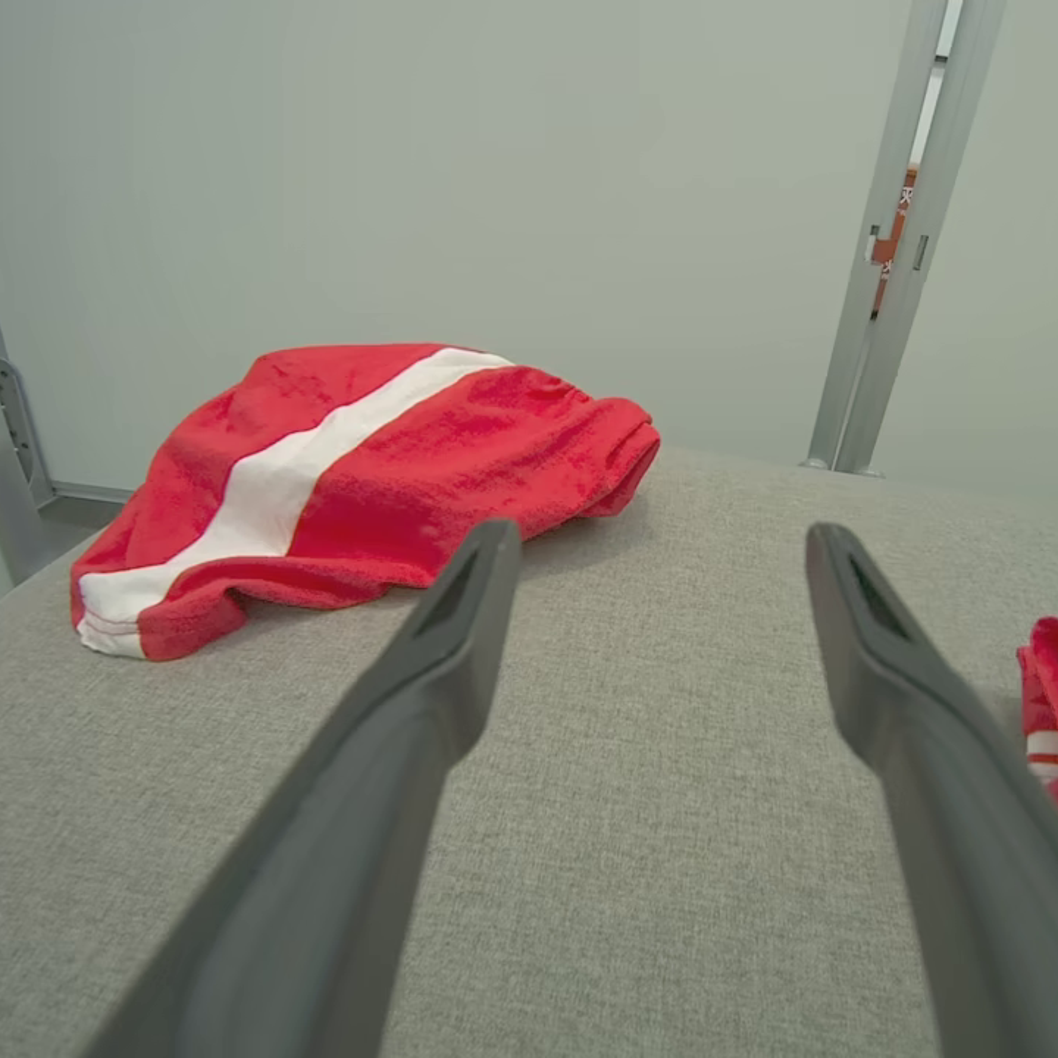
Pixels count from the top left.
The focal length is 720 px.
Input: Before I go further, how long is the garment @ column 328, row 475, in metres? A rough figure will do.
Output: Roughly 0.25 m at its longest.
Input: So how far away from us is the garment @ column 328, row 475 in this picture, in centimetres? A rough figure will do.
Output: It's about 31 cm away.
